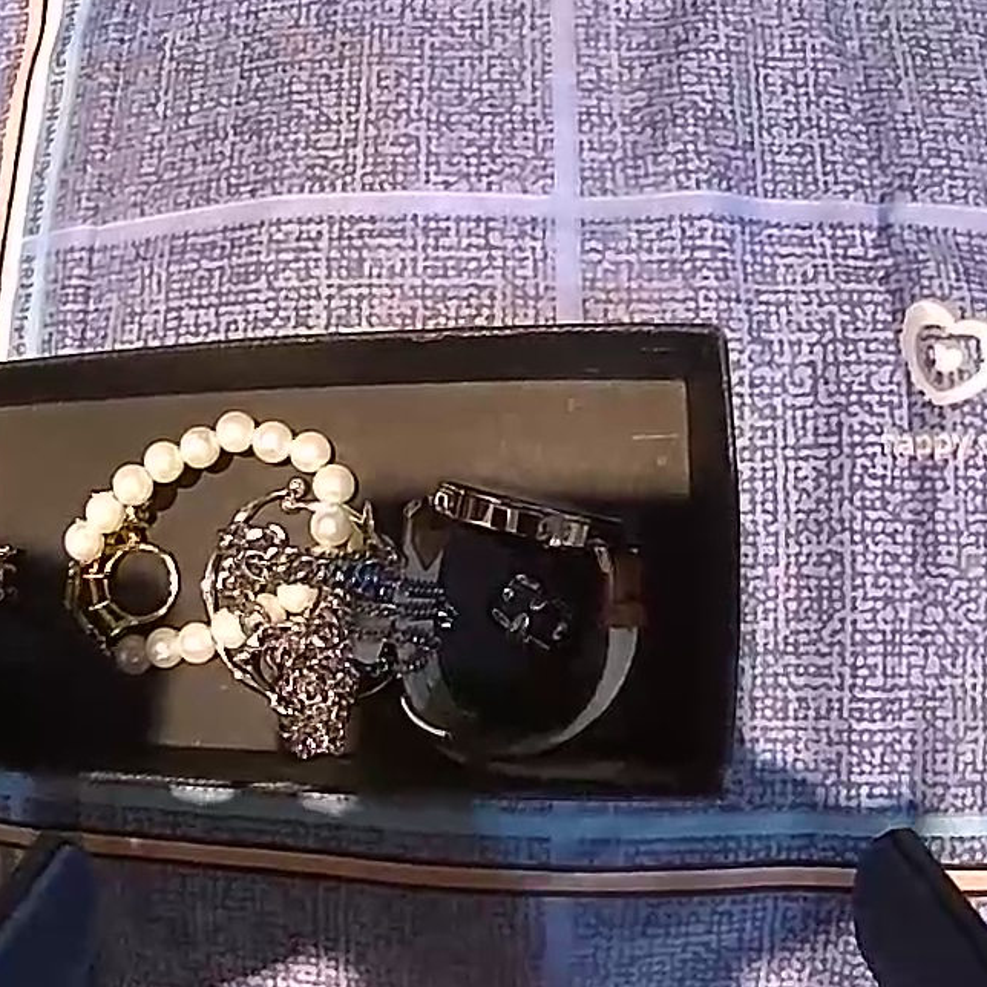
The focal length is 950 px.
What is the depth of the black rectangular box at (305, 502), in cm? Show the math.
Real span ~ 10.9 cm
Edge pixels: (305, 339), (305, 785)
Span in pixels = 785 - 339 = 446 px
Depth = focal length * real span / span in pixels = 950 * 10.9 / 446 = 23.2 cm
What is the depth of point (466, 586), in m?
0.227
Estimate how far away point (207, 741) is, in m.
0.232
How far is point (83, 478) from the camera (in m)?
0.240
